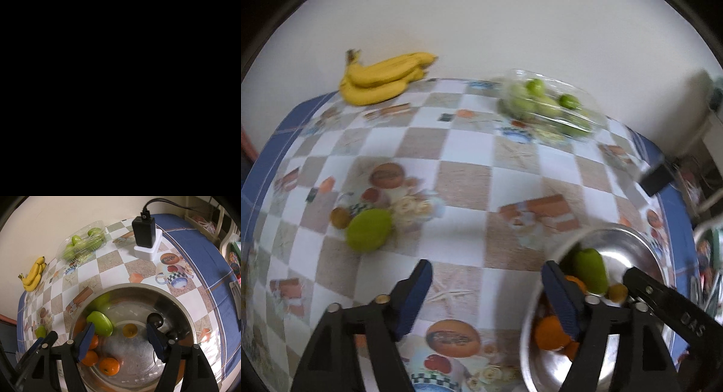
**Find which of pixel column 577, row 128 and the round green fruit seen at column 369, row 231 lies farther from the camera. Answer in JSON.**
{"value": "pixel column 577, row 128"}

**More than 0.3 meters between the camera and pixel column 611, row 276? Answer in JSON.**
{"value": false}

**What distance is pixel column 420, row 80 from the camera at? Use m. A rough figure will do. Answer in JSON.**
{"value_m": 0.33}

**Tell me whether pixel column 410, row 307 is closer to the camera than pixel column 617, row 129. Answer in JSON.**
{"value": true}

**In this picture, how far from the camera is pixel column 428, row 236? Use m. A rough figure will do. Answer in JSON.**
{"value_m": 0.19}

**Pixel column 472, row 61 is how far from the camera? Use m. A rough figure will do. Answer in JSON.**
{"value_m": 0.30}

